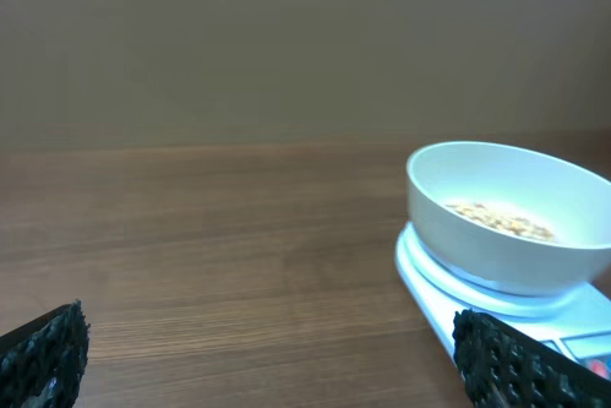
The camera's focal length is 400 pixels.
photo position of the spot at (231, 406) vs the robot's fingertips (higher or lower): lower
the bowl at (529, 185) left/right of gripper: right
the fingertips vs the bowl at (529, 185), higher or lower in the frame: lower
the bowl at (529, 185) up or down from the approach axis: down
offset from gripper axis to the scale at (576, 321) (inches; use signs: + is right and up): +8.8, -5.8
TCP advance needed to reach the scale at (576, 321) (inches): 6.0
